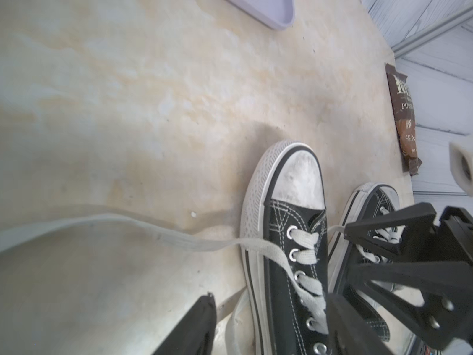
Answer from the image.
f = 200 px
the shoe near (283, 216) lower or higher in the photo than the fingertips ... higher
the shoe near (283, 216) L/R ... right
